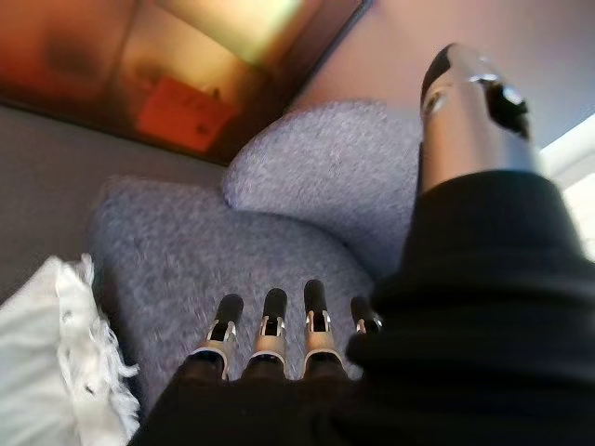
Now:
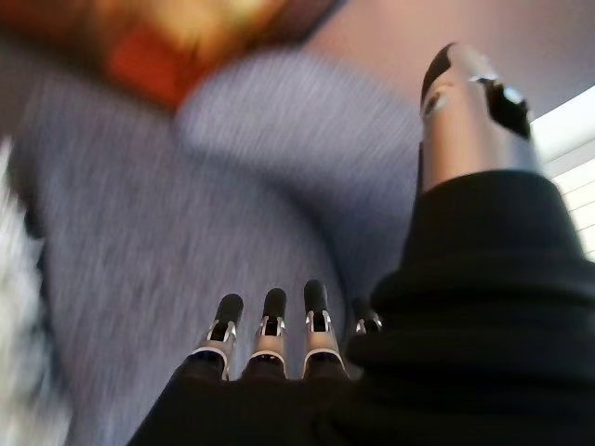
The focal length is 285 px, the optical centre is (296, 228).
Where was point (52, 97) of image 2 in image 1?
[119, 195]
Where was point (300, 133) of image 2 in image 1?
[339, 174]
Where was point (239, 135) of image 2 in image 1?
[282, 188]
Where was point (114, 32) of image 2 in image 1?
[140, 93]
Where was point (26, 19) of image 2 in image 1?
[58, 95]
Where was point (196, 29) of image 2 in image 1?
[215, 76]
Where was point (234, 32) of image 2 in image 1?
[250, 72]
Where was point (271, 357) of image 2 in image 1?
on the gripper
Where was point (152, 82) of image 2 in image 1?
[178, 130]
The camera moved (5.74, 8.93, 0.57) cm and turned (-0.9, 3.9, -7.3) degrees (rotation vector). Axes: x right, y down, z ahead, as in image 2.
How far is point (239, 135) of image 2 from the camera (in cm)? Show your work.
Match in image 1: (282, 188)
Lens distortion: small
With the camera's turn undone = (282, 188) rotated by (0.9, -3.9, 7.3) degrees = (268, 181)
Parallax in y = 181 − 135 = 46 px
Pixels from centre = 181 − 228 = -47 px
Depth = (focal length × move down − pixels from centre × move ahead) / parallax = (285 × 8.93 − (-47) × 0.57) / 46 = (2545.05 − (-26.79)) / 46 = 2571.84 / 46 = 55.9 cm
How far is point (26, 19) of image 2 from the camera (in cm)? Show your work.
Match in image 1: (58, 95)
Lens distortion: too large to triangulate
Estimated depth ≈ 78.5 cm
